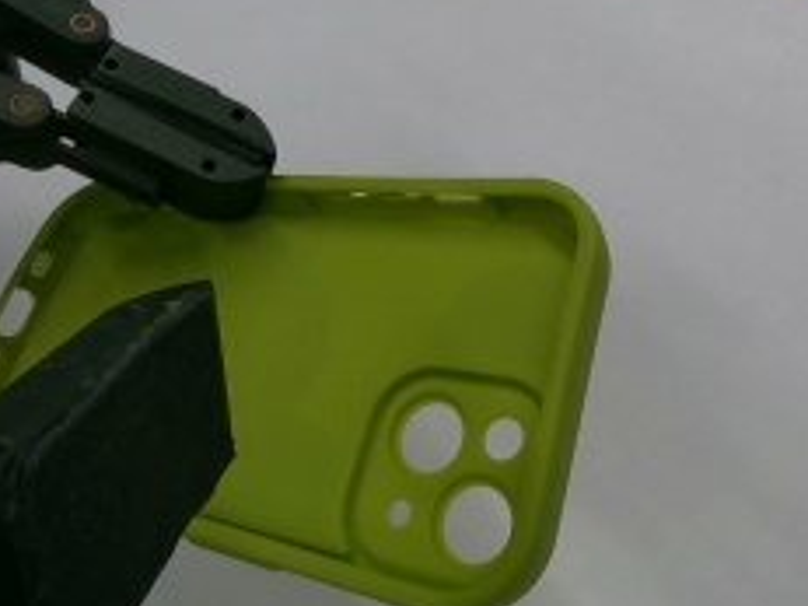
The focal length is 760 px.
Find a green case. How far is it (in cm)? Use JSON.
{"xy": [414, 288], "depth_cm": 14.9}
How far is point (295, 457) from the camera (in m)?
0.142
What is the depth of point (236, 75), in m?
0.410
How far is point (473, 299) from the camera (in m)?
0.143
